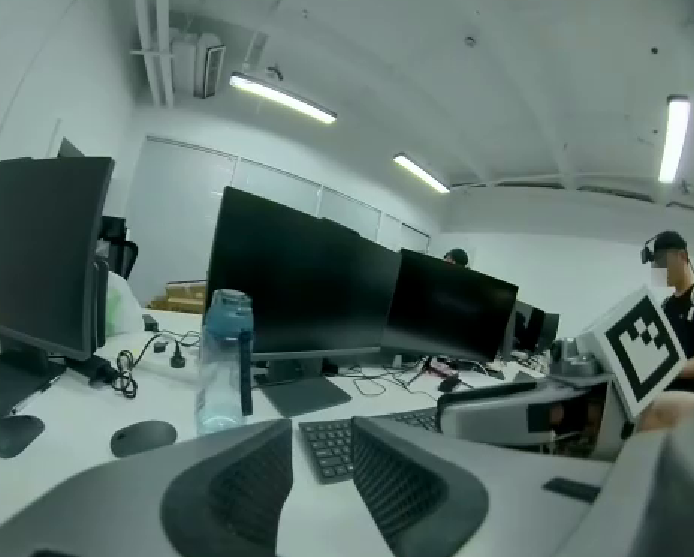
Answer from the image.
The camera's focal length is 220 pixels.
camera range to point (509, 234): 137.8 in.
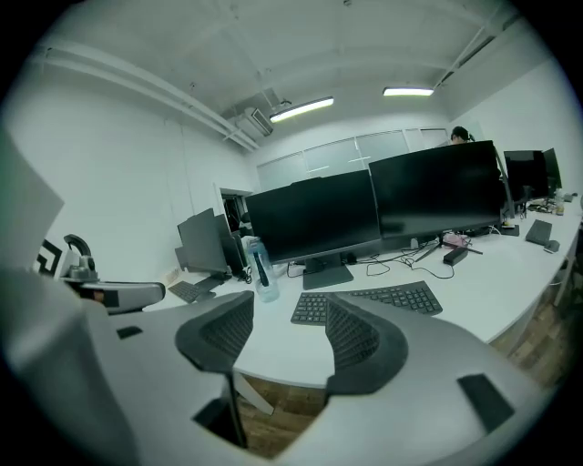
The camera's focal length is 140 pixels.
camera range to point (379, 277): 18.6 in.
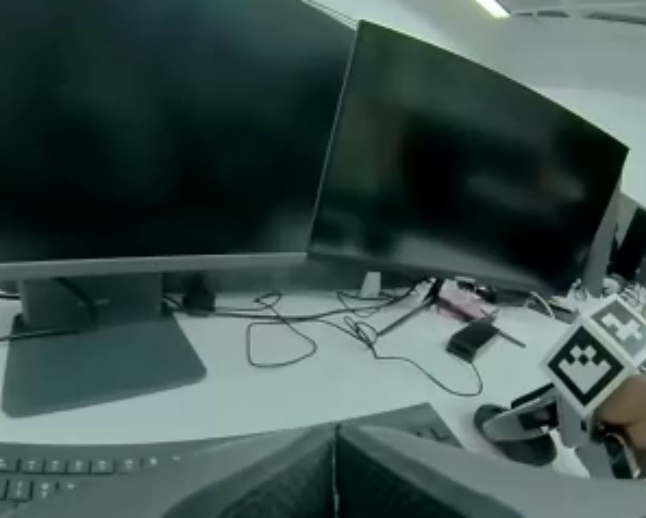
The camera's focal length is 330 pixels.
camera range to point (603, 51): 98.4 in.
